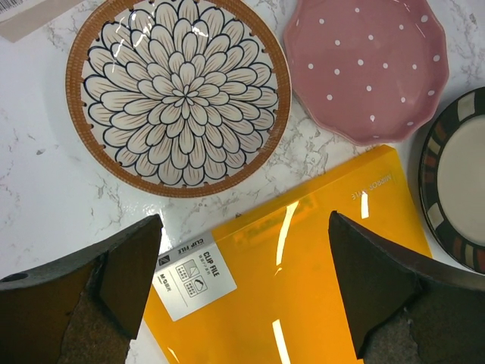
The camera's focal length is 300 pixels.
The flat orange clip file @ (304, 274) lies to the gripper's right.
